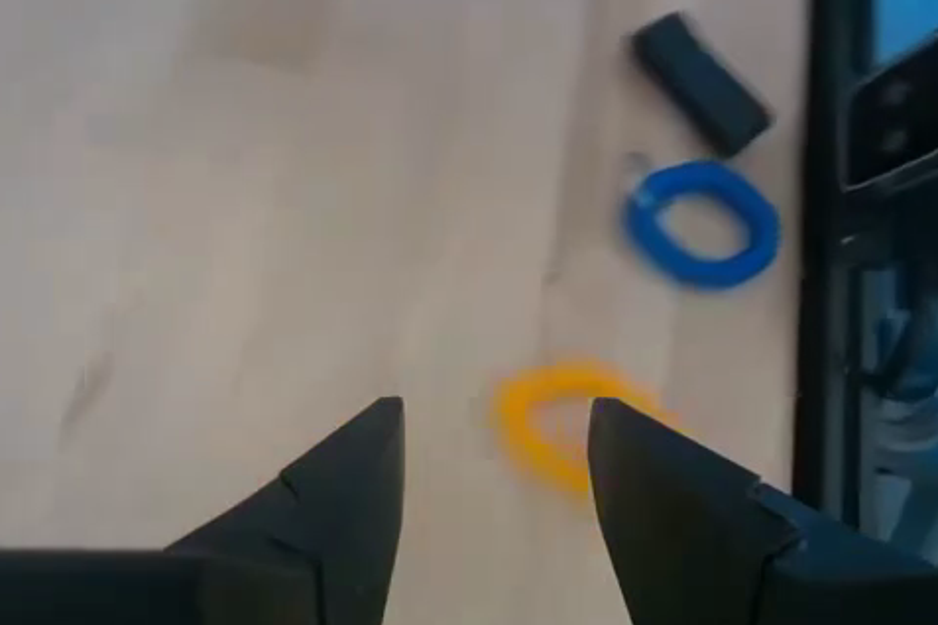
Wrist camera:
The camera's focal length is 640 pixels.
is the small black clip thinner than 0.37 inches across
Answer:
no
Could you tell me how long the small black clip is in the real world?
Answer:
2.3 inches
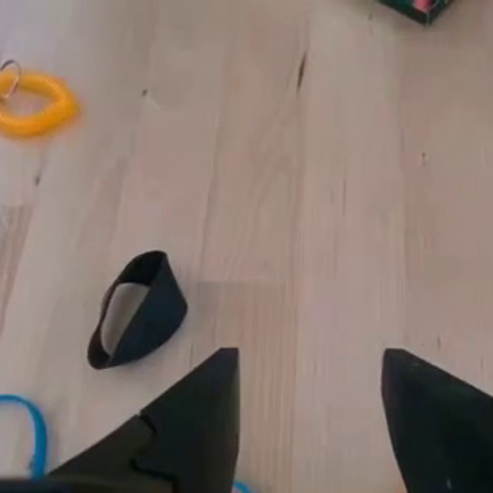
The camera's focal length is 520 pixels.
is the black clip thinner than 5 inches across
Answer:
yes
